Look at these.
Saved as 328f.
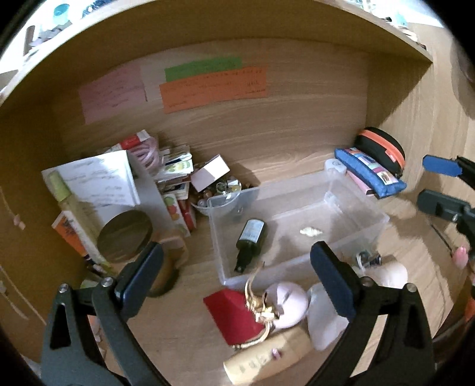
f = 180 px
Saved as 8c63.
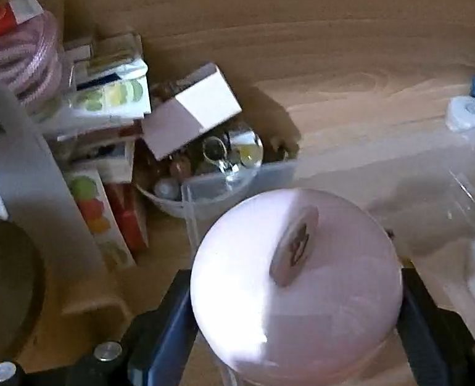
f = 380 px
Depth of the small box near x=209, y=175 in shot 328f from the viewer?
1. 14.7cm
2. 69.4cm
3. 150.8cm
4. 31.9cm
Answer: 4.
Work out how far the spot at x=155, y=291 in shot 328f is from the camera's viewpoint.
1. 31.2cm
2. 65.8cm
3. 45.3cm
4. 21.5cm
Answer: 4.
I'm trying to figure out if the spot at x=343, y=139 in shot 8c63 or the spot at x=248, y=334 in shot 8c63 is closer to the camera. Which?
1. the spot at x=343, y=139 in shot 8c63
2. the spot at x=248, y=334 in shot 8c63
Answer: 2.
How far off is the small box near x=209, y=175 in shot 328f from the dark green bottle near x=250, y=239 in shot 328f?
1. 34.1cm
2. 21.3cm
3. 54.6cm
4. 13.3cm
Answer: 4.
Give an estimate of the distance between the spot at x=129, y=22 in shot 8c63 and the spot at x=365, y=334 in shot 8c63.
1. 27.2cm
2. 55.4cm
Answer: 1.
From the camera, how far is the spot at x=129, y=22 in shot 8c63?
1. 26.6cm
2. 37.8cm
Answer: 1.
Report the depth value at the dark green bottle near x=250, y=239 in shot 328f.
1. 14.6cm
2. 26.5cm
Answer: 2.
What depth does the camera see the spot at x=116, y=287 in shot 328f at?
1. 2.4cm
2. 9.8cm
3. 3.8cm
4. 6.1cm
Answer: 4.
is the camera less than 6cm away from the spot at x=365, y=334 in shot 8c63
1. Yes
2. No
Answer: 2.
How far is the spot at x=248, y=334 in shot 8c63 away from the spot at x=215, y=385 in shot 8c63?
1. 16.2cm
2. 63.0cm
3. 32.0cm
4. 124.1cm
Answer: 1.
